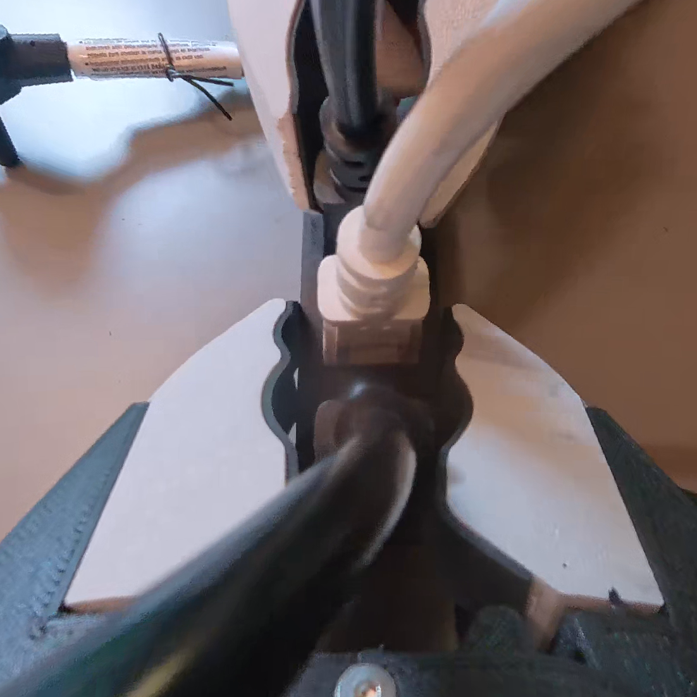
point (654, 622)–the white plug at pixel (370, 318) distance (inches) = 2.5
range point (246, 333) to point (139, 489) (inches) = 1.8
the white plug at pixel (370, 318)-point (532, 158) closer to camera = white plug at pixel (370, 318)
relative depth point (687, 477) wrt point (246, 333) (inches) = 1.2
